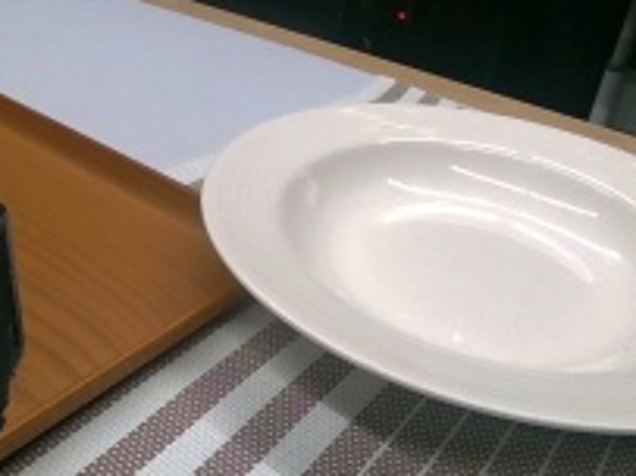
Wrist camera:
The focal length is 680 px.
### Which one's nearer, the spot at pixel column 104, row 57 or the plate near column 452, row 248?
the plate near column 452, row 248

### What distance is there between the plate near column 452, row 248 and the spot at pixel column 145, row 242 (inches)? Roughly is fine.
5 inches

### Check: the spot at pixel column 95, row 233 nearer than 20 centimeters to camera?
no

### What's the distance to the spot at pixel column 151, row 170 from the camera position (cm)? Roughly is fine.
29 centimeters

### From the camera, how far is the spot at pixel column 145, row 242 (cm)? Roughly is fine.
27 centimeters

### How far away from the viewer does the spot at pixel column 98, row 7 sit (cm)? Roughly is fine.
56 centimeters

